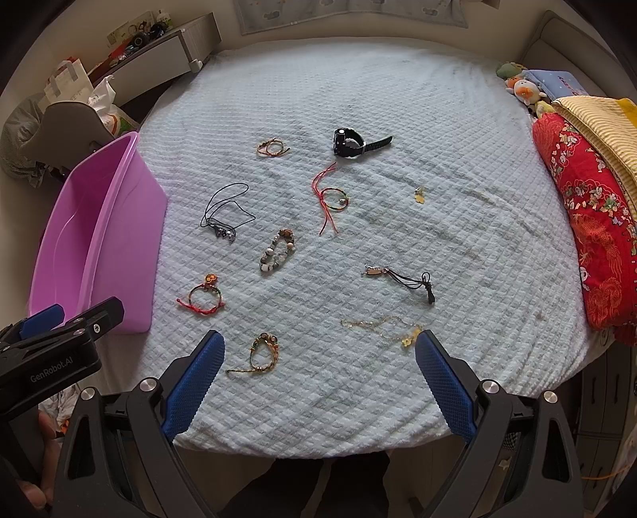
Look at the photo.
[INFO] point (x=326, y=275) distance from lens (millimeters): 374
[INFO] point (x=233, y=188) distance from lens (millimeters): 450
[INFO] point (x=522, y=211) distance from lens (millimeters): 403
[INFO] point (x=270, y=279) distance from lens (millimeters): 382
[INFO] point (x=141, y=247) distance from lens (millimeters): 346
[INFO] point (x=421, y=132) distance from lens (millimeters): 482
